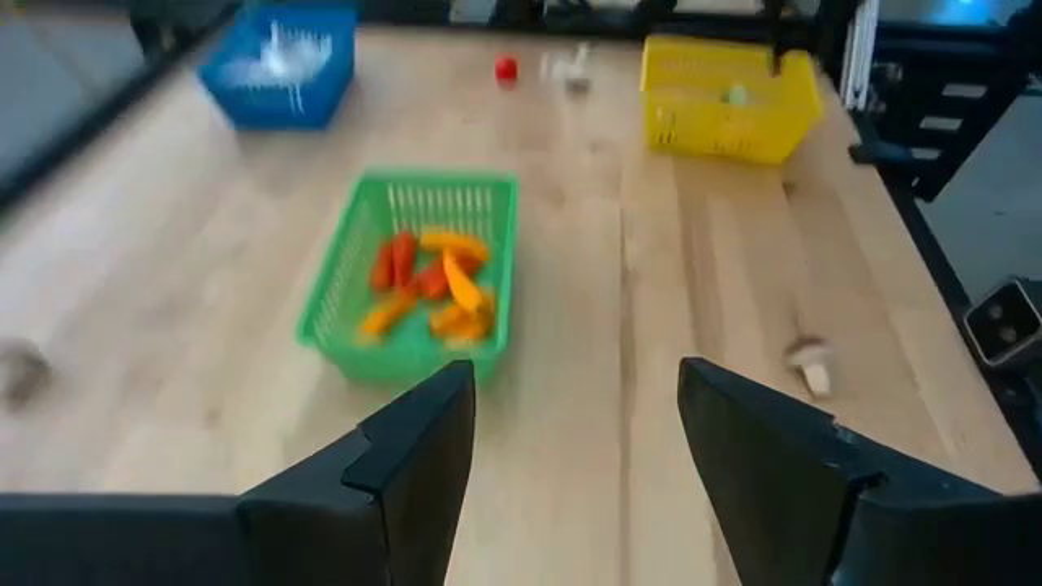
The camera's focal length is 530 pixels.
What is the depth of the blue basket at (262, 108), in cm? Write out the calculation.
Physical size ≈ 13.9 cm
Edge pixels: (199, 68), (352, 68)
Apparent size = 352 − 199 = 153 px
Distance = focal length × physical size ÷ apparent size = 530 × 13.9 ÷ 153 = 48.2 cm
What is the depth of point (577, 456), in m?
0.296
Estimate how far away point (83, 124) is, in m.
0.484
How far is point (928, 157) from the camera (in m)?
0.670
